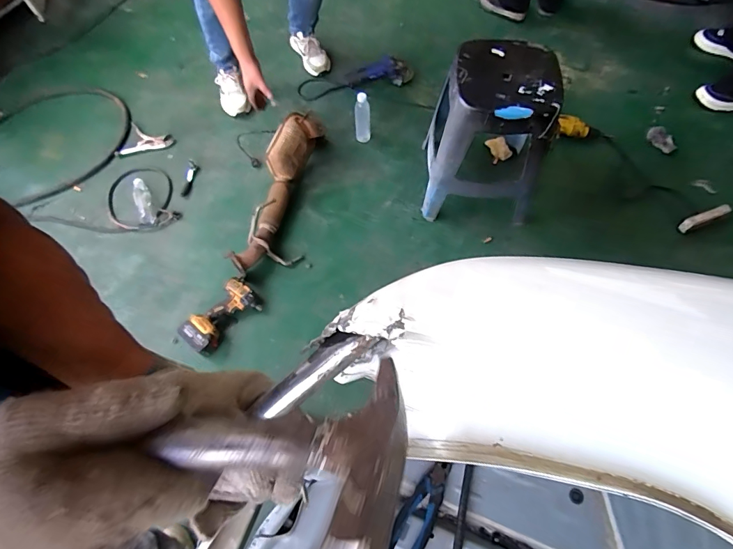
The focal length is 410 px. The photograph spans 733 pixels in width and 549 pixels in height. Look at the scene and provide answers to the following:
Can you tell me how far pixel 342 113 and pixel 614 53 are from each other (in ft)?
4.219

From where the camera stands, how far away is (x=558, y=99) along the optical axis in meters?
1.081

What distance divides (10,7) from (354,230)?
81.67 inches

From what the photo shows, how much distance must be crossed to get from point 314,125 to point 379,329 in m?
1.415

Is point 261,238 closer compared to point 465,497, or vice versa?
point 465,497

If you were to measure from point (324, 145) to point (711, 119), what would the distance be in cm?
156.9

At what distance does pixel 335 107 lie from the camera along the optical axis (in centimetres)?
176.9

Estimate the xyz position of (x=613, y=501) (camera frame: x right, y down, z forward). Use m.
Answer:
(0.385, 0.355, 0.638)

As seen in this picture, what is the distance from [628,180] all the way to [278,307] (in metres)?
1.370

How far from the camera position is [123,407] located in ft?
0.599

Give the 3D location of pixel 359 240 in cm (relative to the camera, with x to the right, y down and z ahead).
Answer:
(-2.6, -12.2, 148.0)

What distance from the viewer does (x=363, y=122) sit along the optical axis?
162.1 cm

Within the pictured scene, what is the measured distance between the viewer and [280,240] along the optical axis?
1.457m

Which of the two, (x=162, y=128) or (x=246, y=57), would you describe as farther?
(x=162, y=128)

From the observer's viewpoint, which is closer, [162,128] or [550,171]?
[550,171]

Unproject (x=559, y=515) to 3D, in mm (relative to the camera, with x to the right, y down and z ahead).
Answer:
(310, 386, 657)

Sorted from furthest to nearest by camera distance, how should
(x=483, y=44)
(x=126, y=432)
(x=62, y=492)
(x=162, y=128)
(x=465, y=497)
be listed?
(x=162, y=128), (x=483, y=44), (x=465, y=497), (x=126, y=432), (x=62, y=492)

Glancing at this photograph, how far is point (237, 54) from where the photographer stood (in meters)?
1.316

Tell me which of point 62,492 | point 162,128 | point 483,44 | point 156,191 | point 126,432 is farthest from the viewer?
point 162,128

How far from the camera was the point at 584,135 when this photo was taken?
5.316 feet

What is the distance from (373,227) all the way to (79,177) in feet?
4.023

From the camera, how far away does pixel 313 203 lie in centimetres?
153.8

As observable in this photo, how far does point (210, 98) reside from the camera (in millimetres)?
1815
